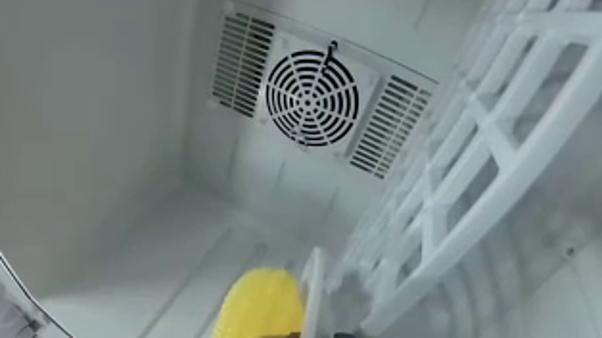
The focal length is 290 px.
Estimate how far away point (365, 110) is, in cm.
23.1
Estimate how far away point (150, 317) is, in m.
0.226
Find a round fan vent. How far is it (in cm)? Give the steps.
Position in the image: (319, 96)
Edges: (291, 55), (335, 142)
Apparent size = √((335 − 291)² + (142 − 55)²) = 97 px
True size ≈ 8.3 cm
Depth = focal length × true size ÷ apparent size = 290 × 8.3 ÷ 97 = 24.8 cm
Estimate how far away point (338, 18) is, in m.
0.199
